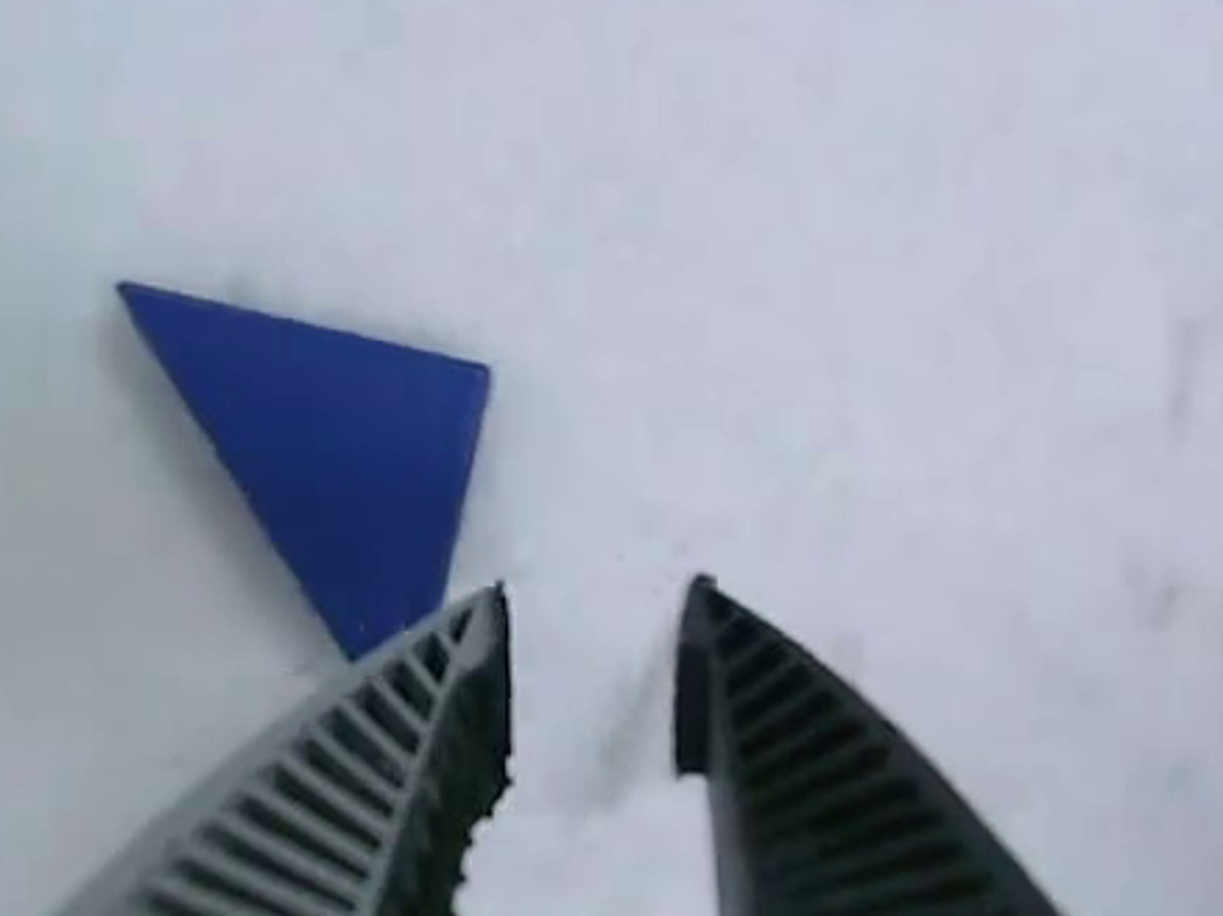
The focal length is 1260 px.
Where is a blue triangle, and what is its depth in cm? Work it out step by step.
Position in the image: (325, 437)
Edge pixels: (232, 476), (428, 352)
Span in pixels = √((428 − 232)² + (476 − 352)²) = 232 px
Actual span ≈ 2.7 cm
Distance = focal length × actual span / span in pixels = 1260 × 2.7 / 232 = 14.7 cm
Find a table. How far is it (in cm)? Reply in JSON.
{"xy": [864, 20], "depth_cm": 16.2}
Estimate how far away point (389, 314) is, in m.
0.16
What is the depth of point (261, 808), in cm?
9.4
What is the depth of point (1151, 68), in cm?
16.3
